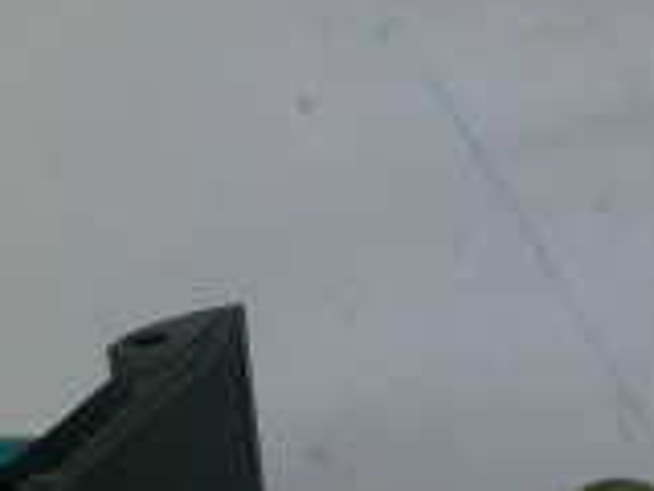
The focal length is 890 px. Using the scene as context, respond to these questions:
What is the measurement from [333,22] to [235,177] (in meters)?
0.059

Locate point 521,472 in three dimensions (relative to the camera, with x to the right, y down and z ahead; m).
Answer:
(0.036, 0.042, 0.159)

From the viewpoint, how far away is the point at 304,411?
169mm

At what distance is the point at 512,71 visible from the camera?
22.8 centimetres

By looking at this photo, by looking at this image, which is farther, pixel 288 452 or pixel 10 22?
pixel 10 22

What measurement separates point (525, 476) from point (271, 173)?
8.9cm

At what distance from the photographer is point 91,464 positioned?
0.071 m

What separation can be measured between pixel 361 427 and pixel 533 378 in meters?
0.035

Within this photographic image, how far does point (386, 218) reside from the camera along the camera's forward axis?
19.8 cm

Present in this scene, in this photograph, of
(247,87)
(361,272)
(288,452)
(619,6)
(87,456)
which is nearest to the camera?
(87,456)

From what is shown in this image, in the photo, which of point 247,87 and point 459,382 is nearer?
point 459,382

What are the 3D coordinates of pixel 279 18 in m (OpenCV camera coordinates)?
(-0.011, -0.058, 0.241)

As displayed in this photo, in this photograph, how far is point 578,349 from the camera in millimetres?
175

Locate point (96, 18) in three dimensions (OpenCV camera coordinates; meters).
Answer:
(-0.054, -0.055, 0.240)

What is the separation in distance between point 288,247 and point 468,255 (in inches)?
1.49

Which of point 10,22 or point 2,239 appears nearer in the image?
point 2,239

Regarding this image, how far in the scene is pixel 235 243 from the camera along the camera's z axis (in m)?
0.194

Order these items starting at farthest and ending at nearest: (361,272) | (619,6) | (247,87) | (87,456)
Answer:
(619,6)
(247,87)
(361,272)
(87,456)

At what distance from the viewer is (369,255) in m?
0.191

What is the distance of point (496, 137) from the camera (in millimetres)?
213

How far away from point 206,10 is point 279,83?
0.033m

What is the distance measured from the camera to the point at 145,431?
0.254 ft

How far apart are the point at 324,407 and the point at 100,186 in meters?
0.072
